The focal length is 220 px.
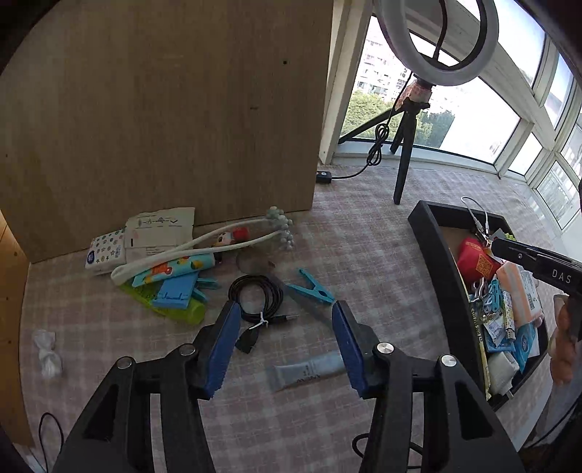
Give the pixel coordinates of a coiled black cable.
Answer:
(256, 298)

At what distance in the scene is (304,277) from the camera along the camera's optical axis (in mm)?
264

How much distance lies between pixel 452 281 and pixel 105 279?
469 mm

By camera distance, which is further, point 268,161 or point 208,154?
point 268,161

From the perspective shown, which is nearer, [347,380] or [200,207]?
[347,380]

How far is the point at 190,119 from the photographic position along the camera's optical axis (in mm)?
191

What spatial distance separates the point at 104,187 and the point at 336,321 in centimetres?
28.9

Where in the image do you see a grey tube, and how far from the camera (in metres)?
[307, 371], 0.205 metres

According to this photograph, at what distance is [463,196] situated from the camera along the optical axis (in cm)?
43.2

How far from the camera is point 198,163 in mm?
229

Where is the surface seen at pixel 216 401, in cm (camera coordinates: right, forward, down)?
(-7.1, 17.7, 15.4)

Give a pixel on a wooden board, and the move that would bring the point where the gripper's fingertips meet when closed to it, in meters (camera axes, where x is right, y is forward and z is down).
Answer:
[164,109], offset (-0.127, 0.042, -0.177)

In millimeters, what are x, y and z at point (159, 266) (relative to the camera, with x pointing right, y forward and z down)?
(-147, 225, 22)

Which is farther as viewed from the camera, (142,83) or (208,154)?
(208,154)

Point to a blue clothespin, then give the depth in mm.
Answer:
[317, 288], 249 mm

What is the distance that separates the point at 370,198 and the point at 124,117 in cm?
37.8

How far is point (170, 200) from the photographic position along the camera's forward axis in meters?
0.249

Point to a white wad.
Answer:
(46,351)

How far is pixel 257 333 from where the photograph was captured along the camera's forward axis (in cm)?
21.4

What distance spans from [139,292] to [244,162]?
199 millimetres

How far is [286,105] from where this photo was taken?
0.211 meters

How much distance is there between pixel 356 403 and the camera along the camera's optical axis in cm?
18.7
